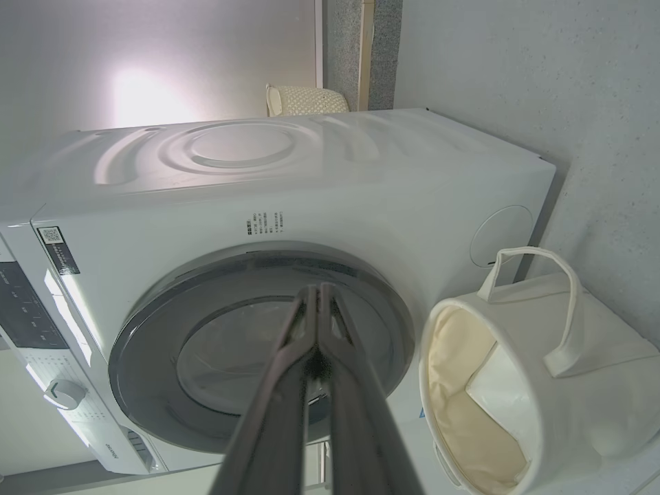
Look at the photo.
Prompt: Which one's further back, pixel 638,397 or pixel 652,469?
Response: pixel 652,469

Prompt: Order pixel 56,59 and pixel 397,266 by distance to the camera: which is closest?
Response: pixel 397,266

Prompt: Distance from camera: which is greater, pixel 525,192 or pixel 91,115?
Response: pixel 91,115

